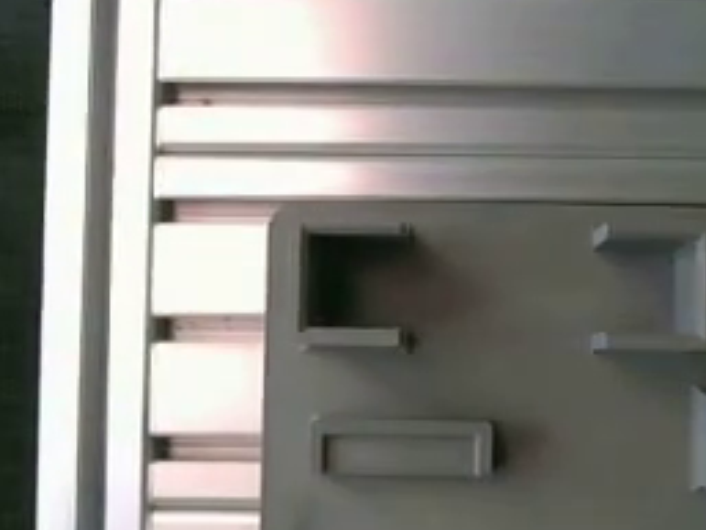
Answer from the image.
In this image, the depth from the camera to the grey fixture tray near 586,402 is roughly 35 cm.
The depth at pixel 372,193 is 37 cm.
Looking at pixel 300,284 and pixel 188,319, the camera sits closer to pixel 300,284.
